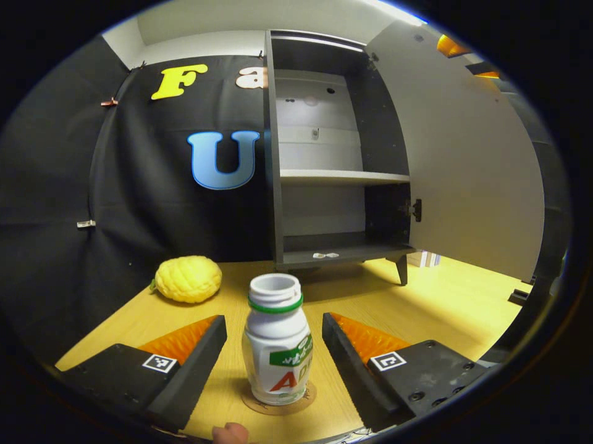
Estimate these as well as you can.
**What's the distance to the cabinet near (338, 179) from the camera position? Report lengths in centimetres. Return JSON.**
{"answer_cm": 43.3}

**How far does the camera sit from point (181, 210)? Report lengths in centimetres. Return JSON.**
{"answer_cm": 70.6}

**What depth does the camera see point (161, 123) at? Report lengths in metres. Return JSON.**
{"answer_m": 0.627}

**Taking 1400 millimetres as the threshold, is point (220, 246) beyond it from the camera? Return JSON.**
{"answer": false}

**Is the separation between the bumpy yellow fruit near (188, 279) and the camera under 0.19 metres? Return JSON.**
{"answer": false}

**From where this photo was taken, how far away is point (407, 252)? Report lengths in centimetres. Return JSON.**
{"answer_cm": 44.4}

